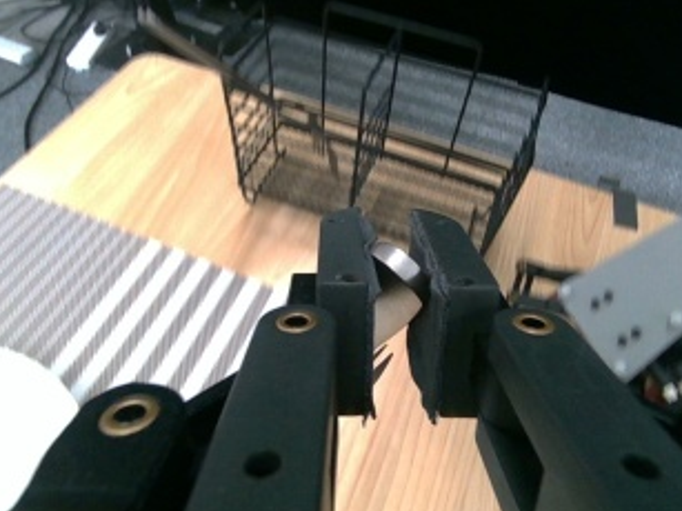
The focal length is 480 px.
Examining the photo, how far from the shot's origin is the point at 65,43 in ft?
5.18

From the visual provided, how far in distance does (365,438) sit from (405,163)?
0.744ft

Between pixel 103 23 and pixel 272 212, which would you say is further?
pixel 103 23

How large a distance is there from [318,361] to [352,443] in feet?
0.88

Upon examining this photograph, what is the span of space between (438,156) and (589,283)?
24.4 cm

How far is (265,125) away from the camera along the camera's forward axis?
47.0 centimetres

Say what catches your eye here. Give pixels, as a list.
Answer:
- black wire basket (385, 134)

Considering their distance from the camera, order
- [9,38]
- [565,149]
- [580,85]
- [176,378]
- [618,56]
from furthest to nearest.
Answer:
[9,38], [565,149], [580,85], [618,56], [176,378]

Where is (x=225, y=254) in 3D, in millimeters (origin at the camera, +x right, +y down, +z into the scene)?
(-93, -1, 391)

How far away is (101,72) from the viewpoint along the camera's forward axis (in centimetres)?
150.5

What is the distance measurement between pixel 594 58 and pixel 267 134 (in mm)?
1010

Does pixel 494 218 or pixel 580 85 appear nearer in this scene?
pixel 494 218

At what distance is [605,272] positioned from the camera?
0.762 ft

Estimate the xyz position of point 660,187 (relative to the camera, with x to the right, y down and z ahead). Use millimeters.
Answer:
(907, -192, 1333)

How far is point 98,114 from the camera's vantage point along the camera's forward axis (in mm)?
478

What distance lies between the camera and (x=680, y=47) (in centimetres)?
102.9

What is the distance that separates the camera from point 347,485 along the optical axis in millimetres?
298

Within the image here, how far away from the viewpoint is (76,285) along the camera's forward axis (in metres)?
0.37
